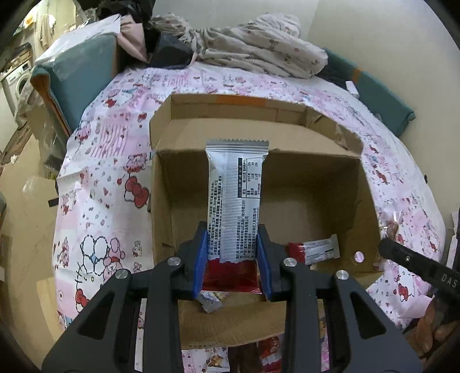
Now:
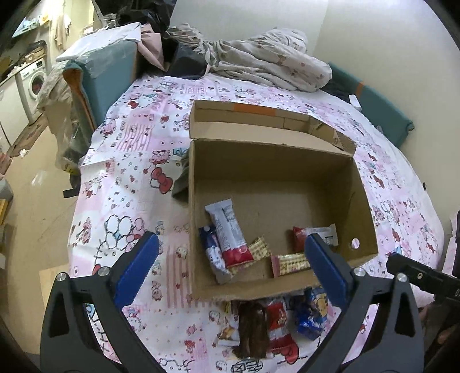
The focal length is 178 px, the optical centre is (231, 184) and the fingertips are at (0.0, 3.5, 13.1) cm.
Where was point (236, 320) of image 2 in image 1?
[224, 350]
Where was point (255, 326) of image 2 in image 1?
[246, 356]
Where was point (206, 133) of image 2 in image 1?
[180, 134]
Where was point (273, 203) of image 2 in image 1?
[264, 215]
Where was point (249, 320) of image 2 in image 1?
[239, 351]
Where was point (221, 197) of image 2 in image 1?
[201, 213]
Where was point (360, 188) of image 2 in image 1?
[368, 195]
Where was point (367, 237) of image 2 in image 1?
[373, 251]
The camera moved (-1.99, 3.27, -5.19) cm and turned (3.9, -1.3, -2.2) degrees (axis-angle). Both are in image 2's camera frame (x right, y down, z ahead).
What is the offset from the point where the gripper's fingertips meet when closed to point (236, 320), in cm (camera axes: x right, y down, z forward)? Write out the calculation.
Match in image 1: (224, 350)
Lens distortion: too large to triangulate
Estimated depth ≈ 18.5 cm
Right of the camera ≈ 0.7 cm
Down from the camera ≈ 18.3 cm
Offset = (right, down, depth) − fingertips = (0.7, 18.3, 18.5) − (0.0, 3.5, 13.1) = (0.7, 14.8, 5.4) cm
Between the fingers? no
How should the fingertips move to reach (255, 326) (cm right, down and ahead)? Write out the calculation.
Match in image 1: (246, 356)
Lens distortion: too large to triangulate
Estimated depth ≈ 18.1 cm
Right of the camera ≈ 3.3 cm
Down from the camera ≈ 19.4 cm
Offset = (right, down, depth) − fingertips = (3.3, 19.4, 18.1) − (0.0, 3.5, 13.1) = (3.3, 15.9, 5.0) cm
Between the fingers? no
